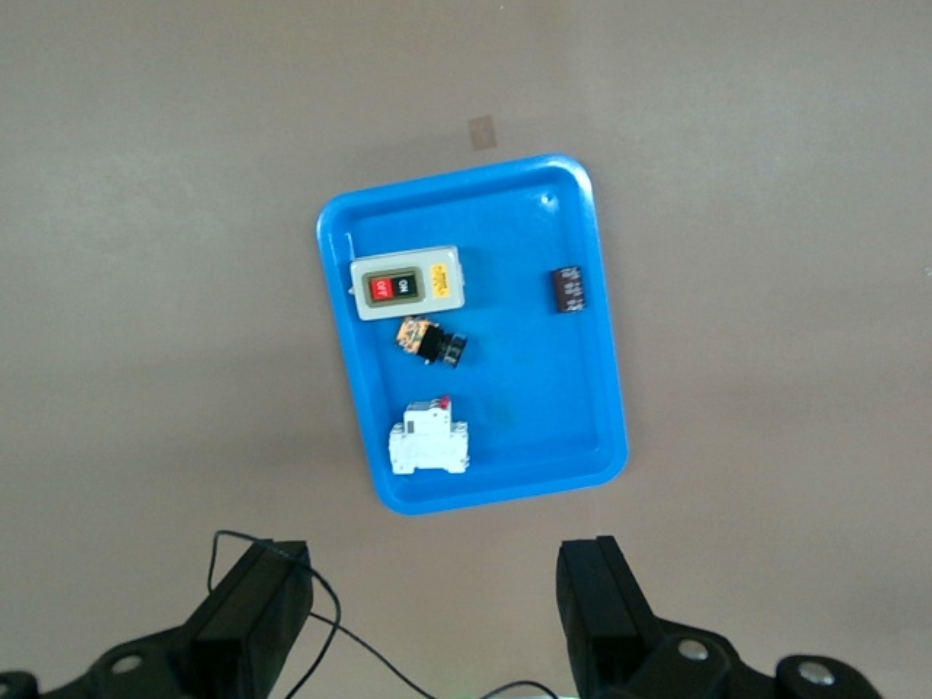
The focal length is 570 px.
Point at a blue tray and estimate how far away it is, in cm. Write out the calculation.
Position in the image: (510, 409)
Opposite edges: (447, 173), (509, 499)
Apparent span = sqrt((509 - 447)^2 + (499 - 173)^2) = 332 px
Actual span ≈ 33.1 cm
Depth = focal length * actual span / apparent span = 570 * 33.1 / 332 = 56.8 cm
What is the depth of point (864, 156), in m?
0.54
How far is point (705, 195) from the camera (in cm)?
54.6
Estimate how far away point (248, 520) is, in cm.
62.9
